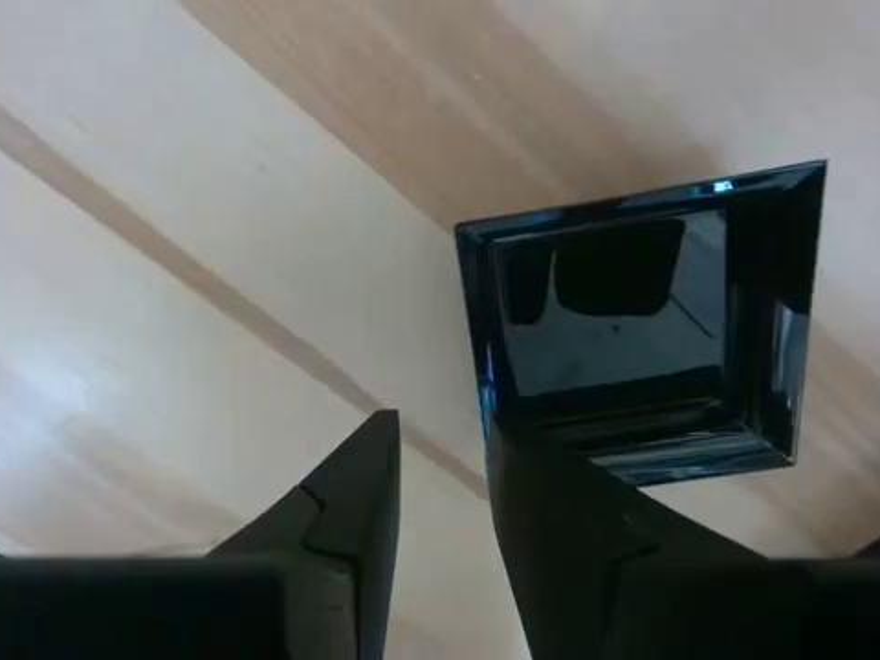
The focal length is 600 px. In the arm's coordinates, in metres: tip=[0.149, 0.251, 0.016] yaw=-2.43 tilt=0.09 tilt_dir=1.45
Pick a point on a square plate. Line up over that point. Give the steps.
Square plate: pixel (644, 314)
Where the gripper would land: (442, 366)
Offset right in the image ≈ 0.037 m
Offset up in the image ≈ 0.018 m
Image right, in the arm's axes = (cos(yaw), sin(yaw)) = (cos(-2.43), sin(-2.43)) = (-0.757, -0.653)
Image up, in the arm's axes = (-sin(yaw), cos(yaw)) = (0.653, -0.757)
Move = offset right × image right + offset up × image up = 0.037 × (-0.757, -0.653) + 0.018 × (0.653, -0.757) = (-0.016, -0.038) m
Goal = tip + move = (0.149, 0.251) + (-0.016, -0.038) = (0.133, 0.213) m
Length of the move = √((-0.016)² + (-0.038)²) = 0.041 m
Lined up already (within 0.02 m)? 0.041 ≥ 0.02, so no
